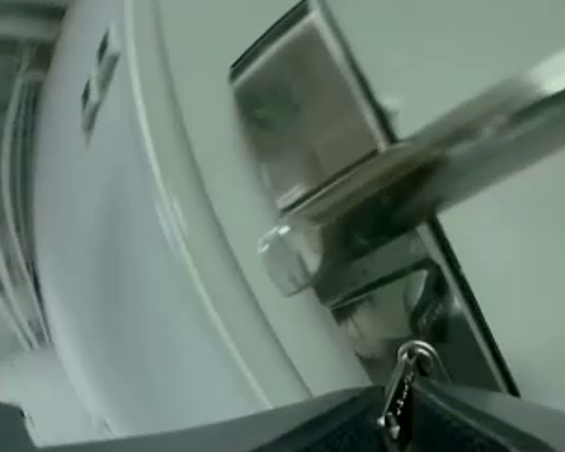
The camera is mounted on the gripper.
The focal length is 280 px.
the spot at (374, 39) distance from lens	0.13 m.
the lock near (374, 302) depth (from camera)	0.13 m.
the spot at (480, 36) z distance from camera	0.09 m.
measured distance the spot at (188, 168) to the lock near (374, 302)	0.21 m.
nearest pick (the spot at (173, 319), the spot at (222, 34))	The spot at (222, 34).
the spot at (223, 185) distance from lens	0.21 m.
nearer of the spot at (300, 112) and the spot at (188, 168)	The spot at (300, 112).
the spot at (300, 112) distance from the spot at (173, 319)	0.35 m.
